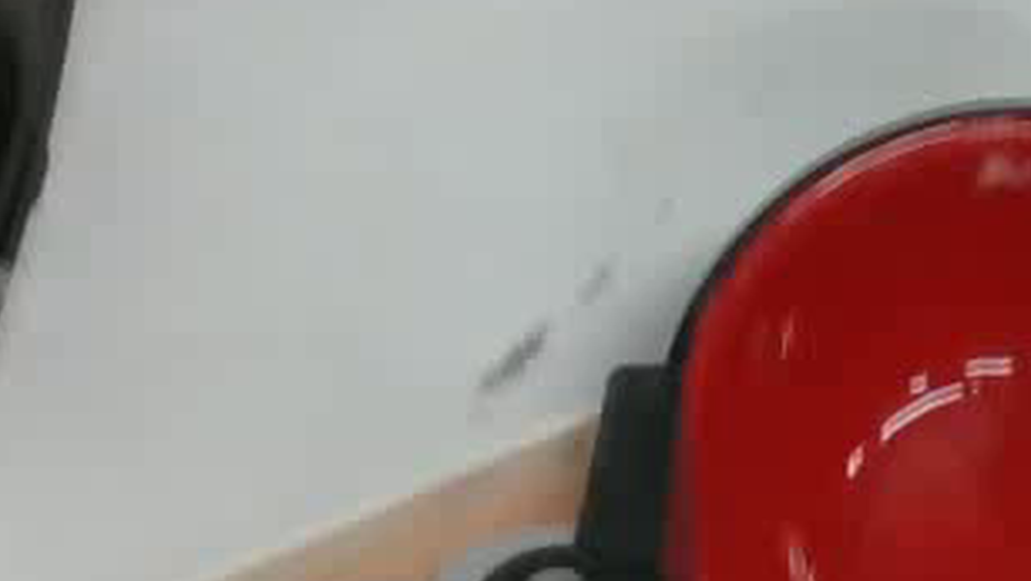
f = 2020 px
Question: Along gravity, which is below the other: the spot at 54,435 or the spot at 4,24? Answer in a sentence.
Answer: The spot at 54,435 is lower.

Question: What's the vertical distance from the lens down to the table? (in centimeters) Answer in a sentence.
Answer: It's 42.6 cm up.

